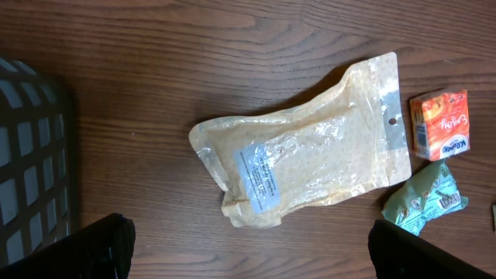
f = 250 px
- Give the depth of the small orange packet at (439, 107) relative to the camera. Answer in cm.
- Its depth is about 27.7 centimetres.
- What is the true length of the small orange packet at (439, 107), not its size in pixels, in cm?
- Roughly 7.7 centimetres at its longest.
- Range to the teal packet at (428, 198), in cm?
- Approximately 29.5 centimetres.
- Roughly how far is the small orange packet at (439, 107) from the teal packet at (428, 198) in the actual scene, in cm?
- I'd say 10.7 centimetres.
